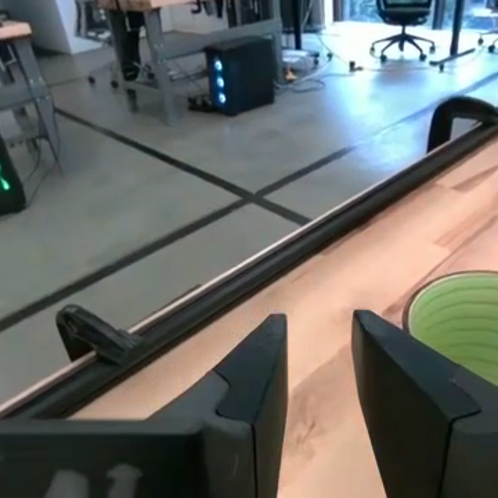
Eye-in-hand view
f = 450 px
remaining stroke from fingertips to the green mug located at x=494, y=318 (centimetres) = 11.1
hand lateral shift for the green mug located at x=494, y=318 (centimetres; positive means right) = 10.4
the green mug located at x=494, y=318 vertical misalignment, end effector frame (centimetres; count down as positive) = 5.6
